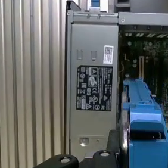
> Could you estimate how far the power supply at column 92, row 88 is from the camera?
0.337 metres
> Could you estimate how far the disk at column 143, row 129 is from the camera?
0.128 metres
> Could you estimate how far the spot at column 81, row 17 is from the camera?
0.323 metres
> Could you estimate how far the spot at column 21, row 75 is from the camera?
0.527 metres
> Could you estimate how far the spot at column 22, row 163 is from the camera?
0.557 metres
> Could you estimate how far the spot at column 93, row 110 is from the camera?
0.341 metres
